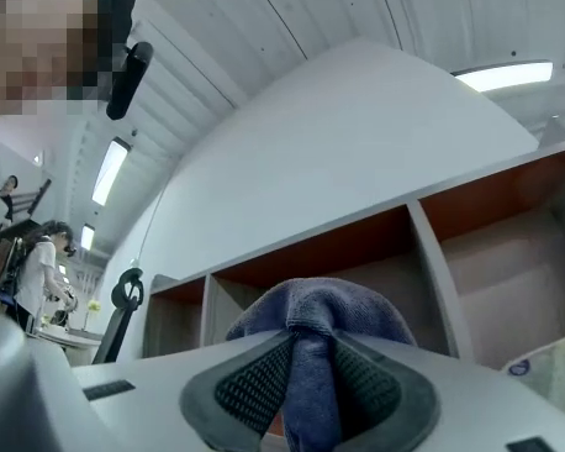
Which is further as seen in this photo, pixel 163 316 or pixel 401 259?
pixel 163 316

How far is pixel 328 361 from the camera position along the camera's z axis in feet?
0.292

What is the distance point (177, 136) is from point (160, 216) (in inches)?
33.56

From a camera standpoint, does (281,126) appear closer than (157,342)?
No

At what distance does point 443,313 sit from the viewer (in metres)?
0.110

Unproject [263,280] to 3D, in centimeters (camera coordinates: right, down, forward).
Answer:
(-3.6, 9.9, 33.3)

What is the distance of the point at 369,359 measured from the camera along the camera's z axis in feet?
0.203

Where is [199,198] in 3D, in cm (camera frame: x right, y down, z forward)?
(-40.2, -13.6, 88.5)

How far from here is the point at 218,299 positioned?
29.4 cm

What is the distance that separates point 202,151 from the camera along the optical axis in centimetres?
131.4

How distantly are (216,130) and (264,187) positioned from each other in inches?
45.13

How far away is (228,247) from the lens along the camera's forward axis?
1.763ft

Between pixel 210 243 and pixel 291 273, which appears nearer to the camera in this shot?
pixel 291 273

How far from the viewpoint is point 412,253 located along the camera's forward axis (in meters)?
0.237

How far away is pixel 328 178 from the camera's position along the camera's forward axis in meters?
0.416

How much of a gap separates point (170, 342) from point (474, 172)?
27.53 inches

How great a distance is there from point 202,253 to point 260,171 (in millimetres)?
339

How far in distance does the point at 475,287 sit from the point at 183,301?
0.666m

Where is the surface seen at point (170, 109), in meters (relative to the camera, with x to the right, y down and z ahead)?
(-0.973, -0.990, 1.386)

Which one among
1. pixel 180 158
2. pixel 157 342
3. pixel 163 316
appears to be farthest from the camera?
pixel 180 158

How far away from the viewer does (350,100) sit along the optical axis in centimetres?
52.1

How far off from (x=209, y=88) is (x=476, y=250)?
5.827 feet

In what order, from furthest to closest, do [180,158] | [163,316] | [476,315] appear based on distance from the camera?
1. [180,158]
2. [163,316]
3. [476,315]
